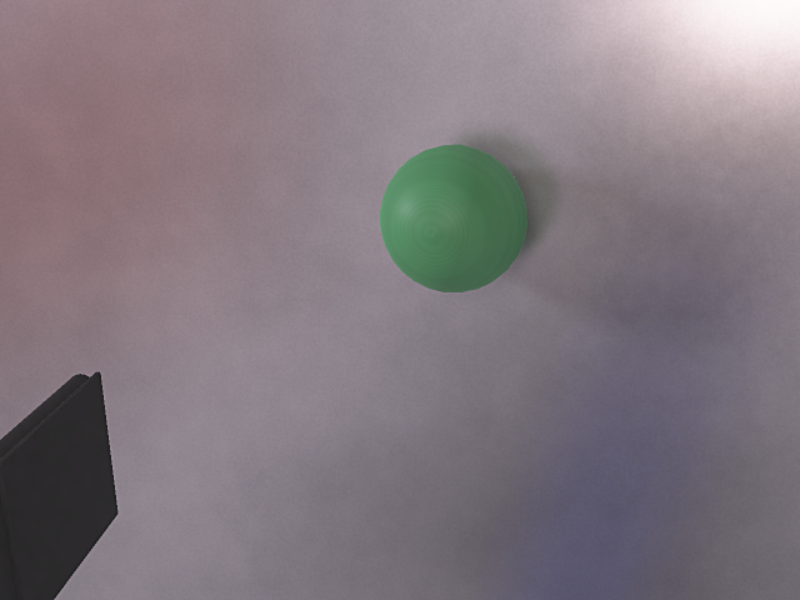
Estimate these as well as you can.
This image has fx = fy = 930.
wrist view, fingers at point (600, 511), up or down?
Down
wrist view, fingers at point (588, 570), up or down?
Down
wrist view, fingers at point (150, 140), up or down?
Up
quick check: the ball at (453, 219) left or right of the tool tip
Left
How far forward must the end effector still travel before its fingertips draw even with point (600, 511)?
14.2 centimeters
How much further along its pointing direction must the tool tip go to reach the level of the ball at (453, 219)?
11.6 centimeters
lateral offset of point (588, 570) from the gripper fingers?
Right by 3.0 centimeters
